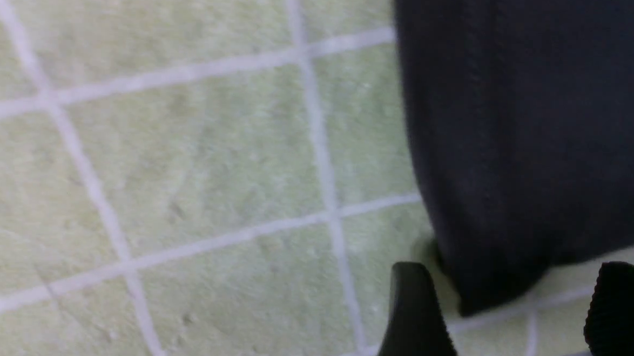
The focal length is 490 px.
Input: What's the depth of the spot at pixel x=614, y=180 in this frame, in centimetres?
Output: 12.1 cm.
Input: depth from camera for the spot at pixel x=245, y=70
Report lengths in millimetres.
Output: 92 mm.
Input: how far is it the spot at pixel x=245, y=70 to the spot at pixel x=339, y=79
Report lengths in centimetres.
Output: 1.8 cm.
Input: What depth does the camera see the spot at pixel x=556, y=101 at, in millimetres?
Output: 107 mm.
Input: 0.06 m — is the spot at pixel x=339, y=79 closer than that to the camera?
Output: No.
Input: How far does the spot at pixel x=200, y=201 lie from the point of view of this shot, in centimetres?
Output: 10.7 cm.
